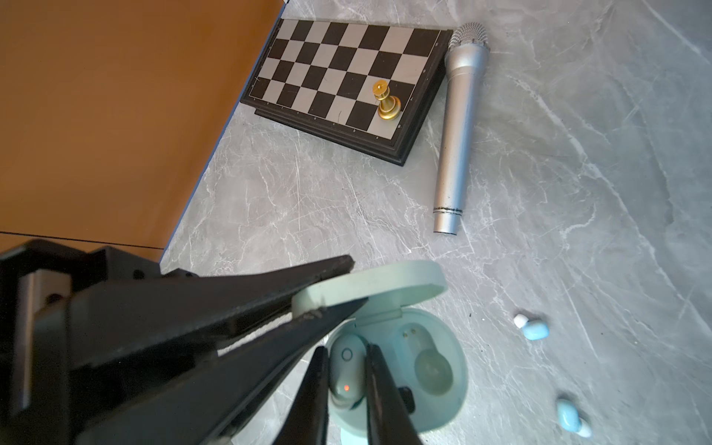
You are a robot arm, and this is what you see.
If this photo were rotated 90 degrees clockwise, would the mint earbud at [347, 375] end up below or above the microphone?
above
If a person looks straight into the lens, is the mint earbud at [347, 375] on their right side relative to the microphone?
yes
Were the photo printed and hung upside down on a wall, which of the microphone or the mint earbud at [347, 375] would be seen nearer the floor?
the microphone
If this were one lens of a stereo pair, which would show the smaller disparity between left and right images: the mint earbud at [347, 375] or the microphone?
the microphone
